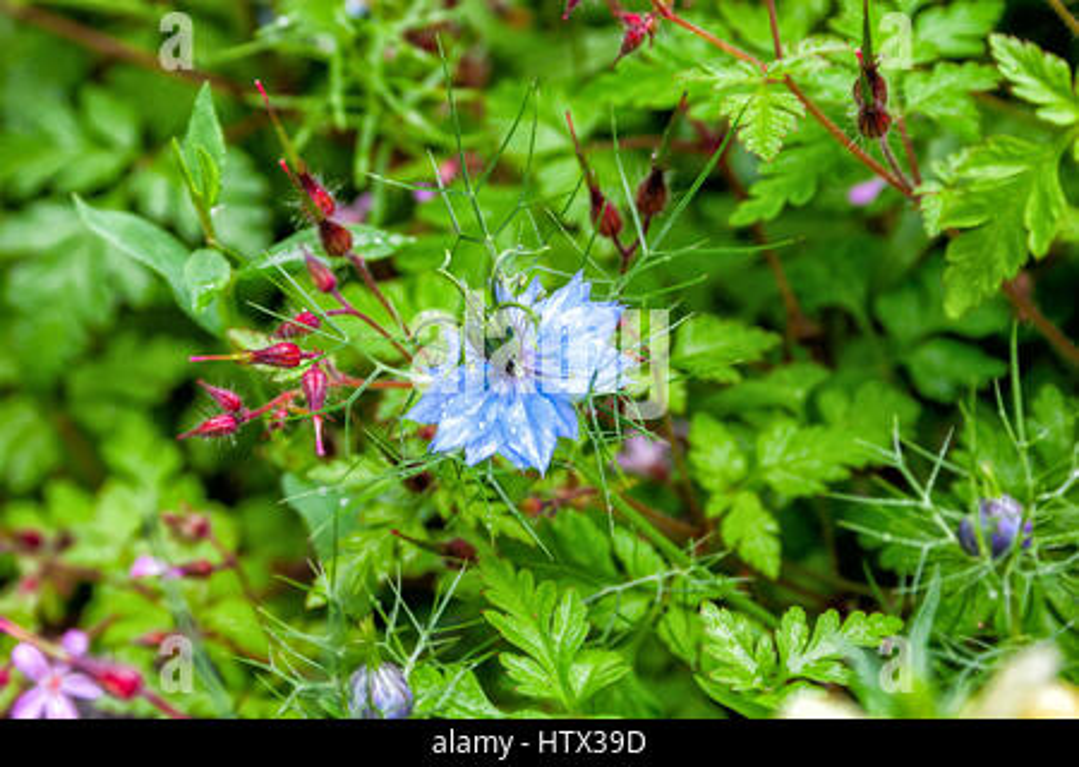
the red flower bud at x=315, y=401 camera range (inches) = 9
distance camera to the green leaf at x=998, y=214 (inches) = 10
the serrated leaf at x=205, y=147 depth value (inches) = 10
